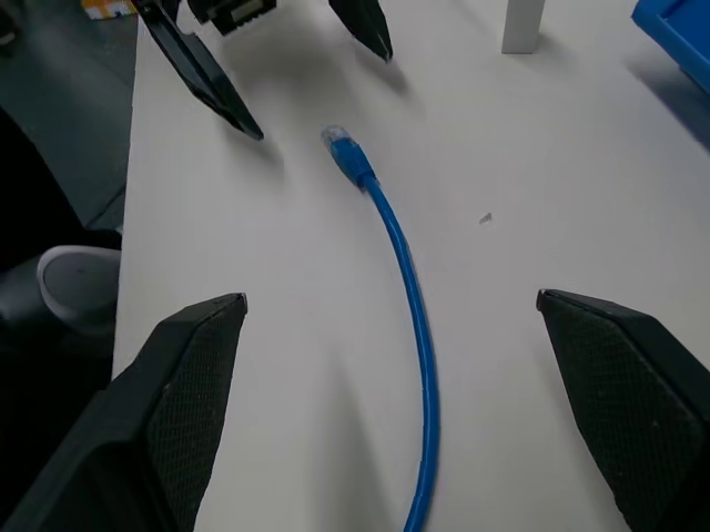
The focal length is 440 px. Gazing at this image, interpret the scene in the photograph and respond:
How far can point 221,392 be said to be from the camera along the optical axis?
0.277 feet

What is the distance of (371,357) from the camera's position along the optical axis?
16.4 cm

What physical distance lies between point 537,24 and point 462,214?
0.11m

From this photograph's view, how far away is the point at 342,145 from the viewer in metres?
0.20

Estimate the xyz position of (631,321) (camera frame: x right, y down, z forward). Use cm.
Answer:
(4.8, 1.0, 7.4)

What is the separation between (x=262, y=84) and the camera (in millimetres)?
252

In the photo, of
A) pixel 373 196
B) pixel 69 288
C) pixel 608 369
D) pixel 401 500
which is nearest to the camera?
pixel 608 369

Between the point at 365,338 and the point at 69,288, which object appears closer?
the point at 365,338

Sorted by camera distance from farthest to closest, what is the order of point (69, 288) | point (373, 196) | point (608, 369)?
point (69, 288), point (373, 196), point (608, 369)

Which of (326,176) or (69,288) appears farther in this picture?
(69,288)

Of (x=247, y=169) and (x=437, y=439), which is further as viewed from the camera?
(x=247, y=169)

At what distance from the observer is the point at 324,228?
20.0cm

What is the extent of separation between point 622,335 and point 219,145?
0.22 m

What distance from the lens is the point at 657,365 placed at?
6.5 centimetres

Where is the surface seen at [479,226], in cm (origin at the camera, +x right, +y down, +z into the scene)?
(5.5, -1.7, 18.6)

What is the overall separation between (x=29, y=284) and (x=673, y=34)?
0.40 meters

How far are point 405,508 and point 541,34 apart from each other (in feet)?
0.79

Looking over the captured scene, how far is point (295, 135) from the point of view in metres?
0.23

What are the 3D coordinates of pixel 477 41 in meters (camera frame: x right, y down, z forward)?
(0.072, -0.127, 0.245)

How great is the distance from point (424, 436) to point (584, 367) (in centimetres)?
7.1

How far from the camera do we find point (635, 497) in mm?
68

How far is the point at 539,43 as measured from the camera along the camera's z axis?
0.23m

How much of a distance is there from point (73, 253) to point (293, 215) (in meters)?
0.25
